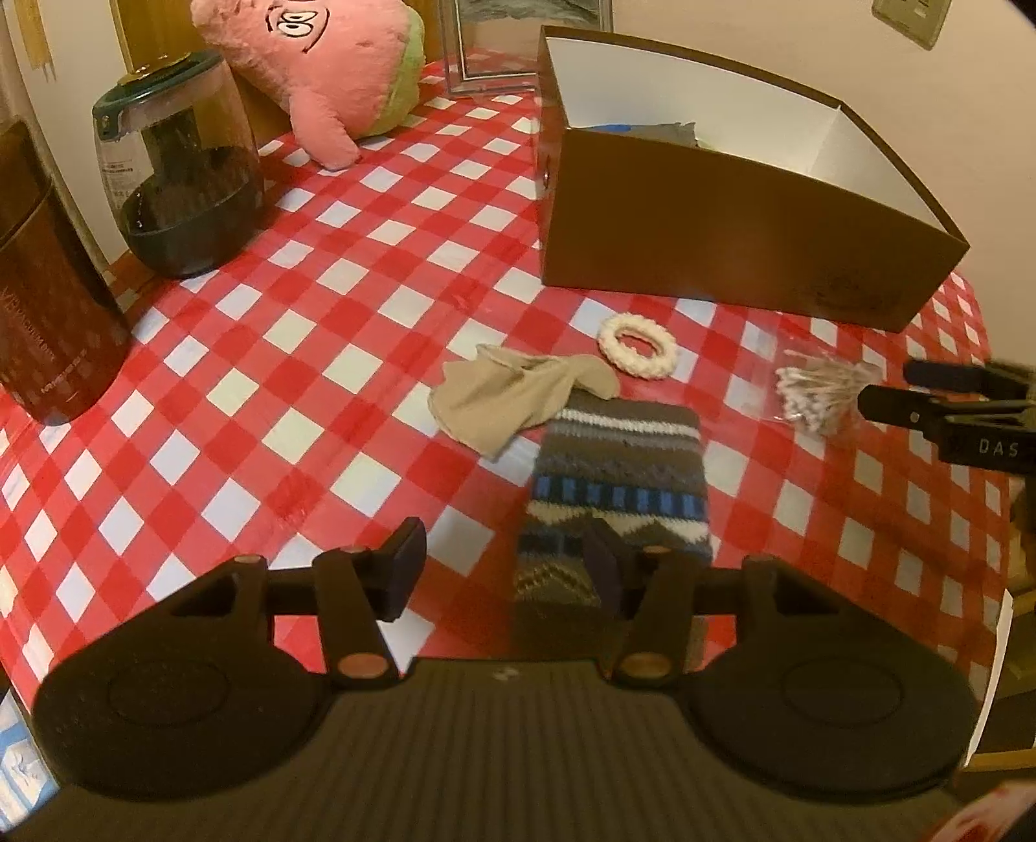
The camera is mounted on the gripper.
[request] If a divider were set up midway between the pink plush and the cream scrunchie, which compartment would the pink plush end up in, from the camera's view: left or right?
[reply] Left.
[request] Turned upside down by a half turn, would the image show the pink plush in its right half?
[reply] Yes.
